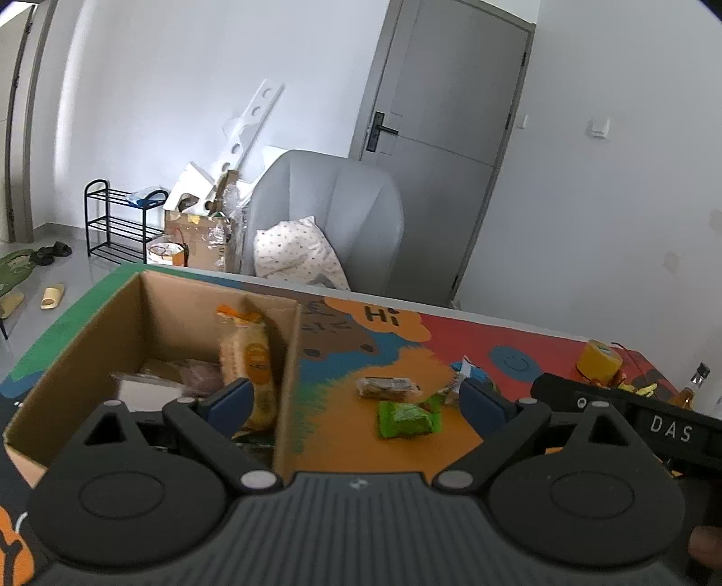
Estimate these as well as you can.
What's the 3D distance the surface at x=315, y=398 to the green packet at x=405, y=419?
3.7 inches.

At which pixel can you see an orange-labelled packet, and how far away, in inches?
x=252, y=360, 9.4 inches

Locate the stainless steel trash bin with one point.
No stainless steel trash bin in view.

